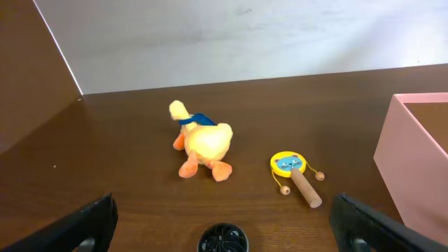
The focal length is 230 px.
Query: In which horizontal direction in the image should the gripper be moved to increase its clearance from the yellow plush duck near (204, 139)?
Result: right
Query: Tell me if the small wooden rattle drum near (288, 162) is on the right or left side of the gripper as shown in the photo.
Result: right
